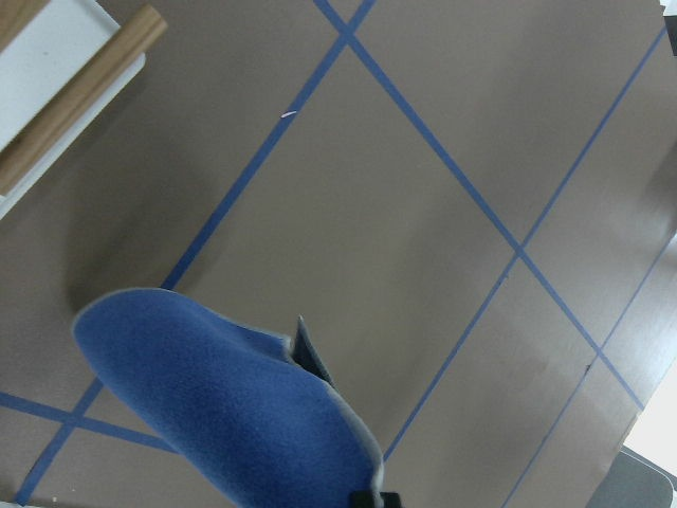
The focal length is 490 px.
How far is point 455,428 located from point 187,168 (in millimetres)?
554

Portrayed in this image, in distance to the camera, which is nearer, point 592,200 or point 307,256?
point 307,256

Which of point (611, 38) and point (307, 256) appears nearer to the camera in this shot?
point (307, 256)

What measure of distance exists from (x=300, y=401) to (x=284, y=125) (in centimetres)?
26.8

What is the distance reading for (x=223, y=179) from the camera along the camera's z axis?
15.98 inches

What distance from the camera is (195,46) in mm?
362

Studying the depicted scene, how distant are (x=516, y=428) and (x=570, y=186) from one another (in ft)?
1.373

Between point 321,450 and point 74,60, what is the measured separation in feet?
0.953

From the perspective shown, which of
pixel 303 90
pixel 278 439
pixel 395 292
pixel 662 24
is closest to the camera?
pixel 278 439

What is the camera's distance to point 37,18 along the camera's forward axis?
0.303 m

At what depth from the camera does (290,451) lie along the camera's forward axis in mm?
203

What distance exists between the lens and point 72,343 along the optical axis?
37.9 centimetres

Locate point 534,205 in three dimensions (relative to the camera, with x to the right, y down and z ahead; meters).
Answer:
(0.264, -0.069, 0.665)

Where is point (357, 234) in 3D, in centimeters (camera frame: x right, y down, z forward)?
(1.8, -2.3, 50.6)

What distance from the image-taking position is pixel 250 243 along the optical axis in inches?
17.28

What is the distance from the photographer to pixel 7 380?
360 millimetres

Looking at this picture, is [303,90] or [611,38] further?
[611,38]

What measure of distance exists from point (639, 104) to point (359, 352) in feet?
1.872

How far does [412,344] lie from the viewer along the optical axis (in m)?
0.612

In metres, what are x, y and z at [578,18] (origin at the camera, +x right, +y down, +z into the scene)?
(0.289, -0.288, 0.592)

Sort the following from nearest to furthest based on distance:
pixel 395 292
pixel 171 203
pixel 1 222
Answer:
pixel 1 222, pixel 171 203, pixel 395 292

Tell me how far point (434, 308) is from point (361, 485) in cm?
43.6

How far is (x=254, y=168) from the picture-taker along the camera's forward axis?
0.419 m
